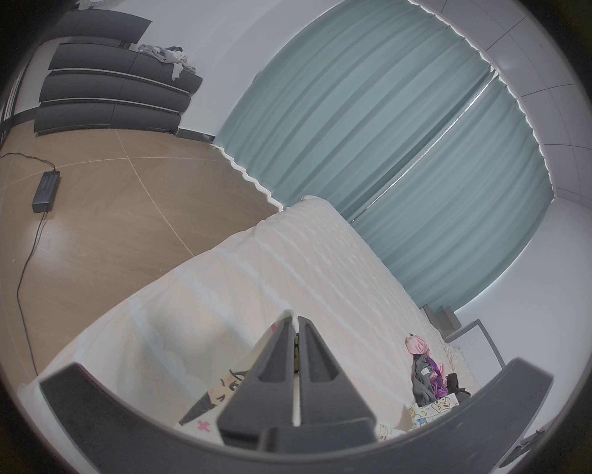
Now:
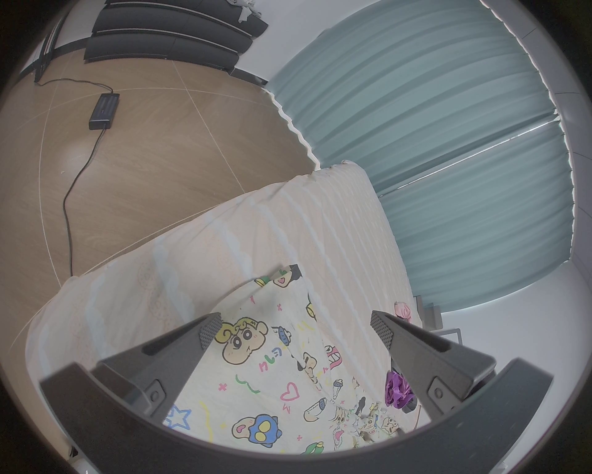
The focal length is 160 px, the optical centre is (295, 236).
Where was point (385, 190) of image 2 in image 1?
[355, 214]
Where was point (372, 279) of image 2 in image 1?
[367, 337]
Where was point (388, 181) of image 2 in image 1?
[355, 204]
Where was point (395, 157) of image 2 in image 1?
[354, 178]
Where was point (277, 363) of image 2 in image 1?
out of view
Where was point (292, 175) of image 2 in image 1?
[254, 223]
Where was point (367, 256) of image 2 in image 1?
[352, 309]
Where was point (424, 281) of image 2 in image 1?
[424, 290]
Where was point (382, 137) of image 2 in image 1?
[336, 162]
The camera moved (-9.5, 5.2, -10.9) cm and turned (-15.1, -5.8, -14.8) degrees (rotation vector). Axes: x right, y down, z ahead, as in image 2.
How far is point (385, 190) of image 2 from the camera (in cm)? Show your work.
In image 1: (355, 214)
Lens distortion: too large to triangulate
Estimated depth ≈ 128.9 cm
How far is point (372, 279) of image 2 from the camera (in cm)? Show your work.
In image 1: (367, 337)
Lens distortion: too large to triangulate
Estimated depth ≈ 46.3 cm
